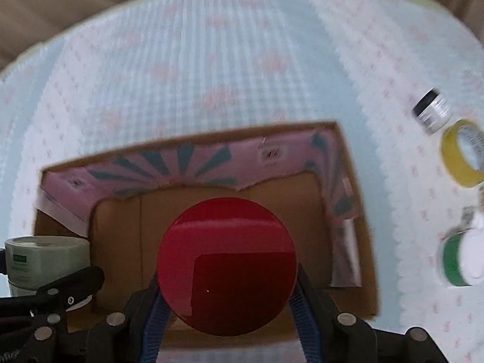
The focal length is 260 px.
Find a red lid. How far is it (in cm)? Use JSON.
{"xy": [227, 266], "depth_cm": 8.9}
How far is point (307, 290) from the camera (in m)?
0.092
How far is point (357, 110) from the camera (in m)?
0.293
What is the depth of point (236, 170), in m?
0.248
